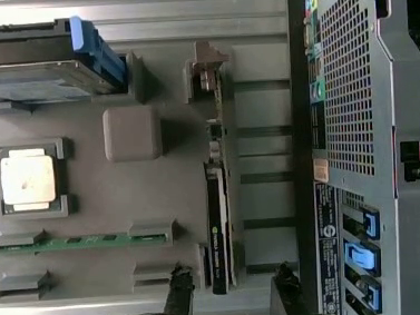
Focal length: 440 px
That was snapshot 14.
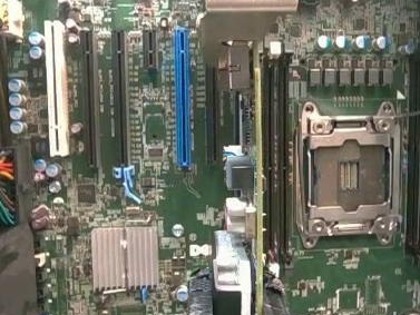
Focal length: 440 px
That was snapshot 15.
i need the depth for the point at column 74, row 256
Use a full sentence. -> Along the camera's viewing axis, the point at column 74, row 256 is 30.3 centimeters out.
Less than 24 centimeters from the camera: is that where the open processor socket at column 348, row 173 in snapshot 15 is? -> nope
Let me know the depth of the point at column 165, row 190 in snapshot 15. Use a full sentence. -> Relative to the camera, the point at column 165, row 190 in snapshot 15 sits at a depth of 30.4 centimeters.
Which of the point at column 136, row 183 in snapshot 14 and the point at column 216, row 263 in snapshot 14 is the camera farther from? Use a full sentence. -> From the camera's viewpoint, the farther of the point at column 136, row 183 in snapshot 14 and the point at column 216, row 263 in snapshot 14 is the point at column 136, row 183 in snapshot 14.
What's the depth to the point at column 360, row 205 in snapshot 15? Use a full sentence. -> The point at column 360, row 205 in snapshot 15 has a depth from the camera of 31.1 centimeters.
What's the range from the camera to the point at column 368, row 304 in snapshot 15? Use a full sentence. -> The range from the camera to the point at column 368, row 304 in snapshot 15 is 32.1 centimeters.
